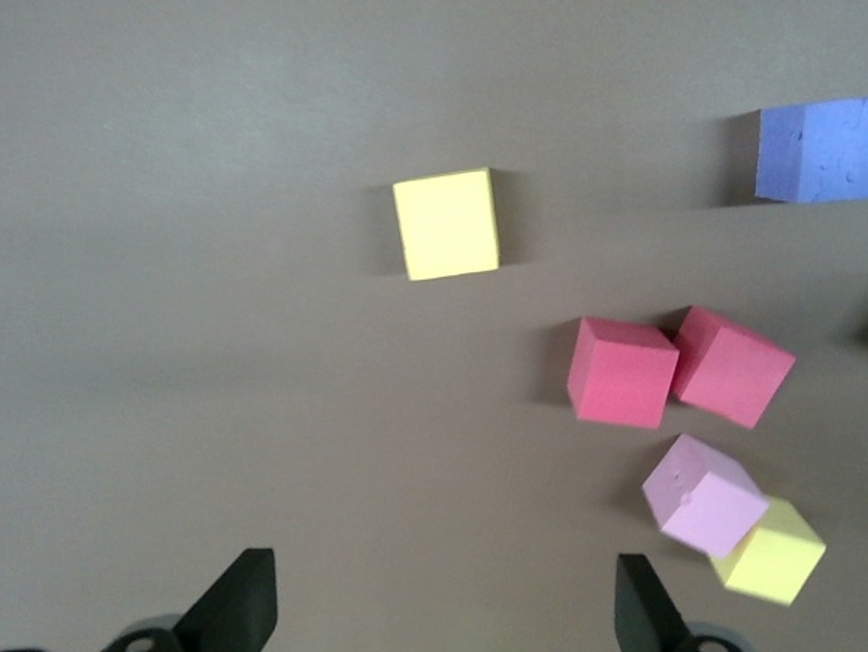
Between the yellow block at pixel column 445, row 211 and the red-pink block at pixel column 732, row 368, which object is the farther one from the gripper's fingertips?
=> the red-pink block
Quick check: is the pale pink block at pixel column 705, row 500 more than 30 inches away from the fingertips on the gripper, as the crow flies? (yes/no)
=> no
